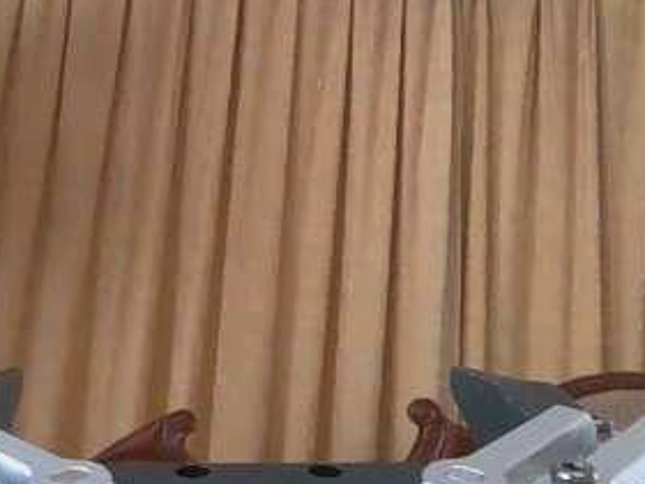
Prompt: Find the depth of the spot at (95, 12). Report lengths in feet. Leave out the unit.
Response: 8.7

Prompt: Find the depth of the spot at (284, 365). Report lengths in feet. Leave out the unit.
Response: 8.7

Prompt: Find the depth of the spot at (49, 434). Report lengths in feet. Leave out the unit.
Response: 8.0

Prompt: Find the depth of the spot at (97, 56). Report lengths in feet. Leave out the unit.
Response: 8.7

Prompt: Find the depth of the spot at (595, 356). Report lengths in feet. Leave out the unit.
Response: 9.1

